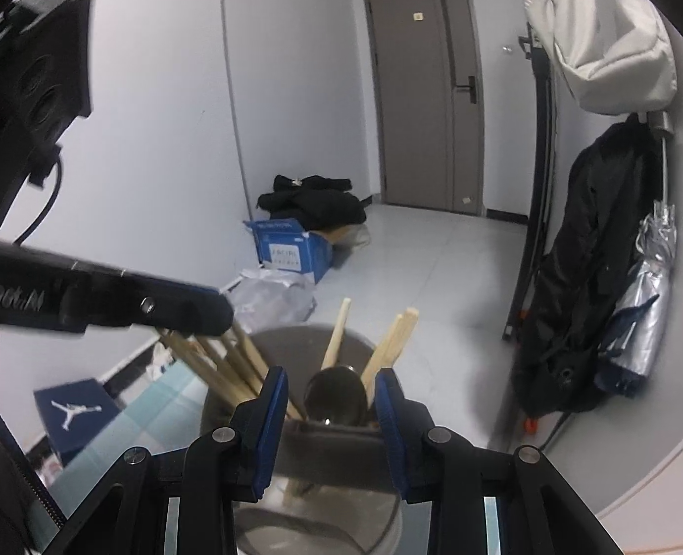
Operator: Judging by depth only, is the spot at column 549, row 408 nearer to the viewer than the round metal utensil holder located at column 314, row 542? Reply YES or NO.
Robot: NO.
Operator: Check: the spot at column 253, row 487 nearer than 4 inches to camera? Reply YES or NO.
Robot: YES.
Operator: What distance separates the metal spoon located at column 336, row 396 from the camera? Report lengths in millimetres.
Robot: 135 millimetres.
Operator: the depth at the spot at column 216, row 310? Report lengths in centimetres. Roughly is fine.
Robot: 12 centimetres.
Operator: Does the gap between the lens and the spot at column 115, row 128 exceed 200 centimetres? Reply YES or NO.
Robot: NO.
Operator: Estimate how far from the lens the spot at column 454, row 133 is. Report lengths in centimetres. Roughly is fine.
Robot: 200 centimetres.
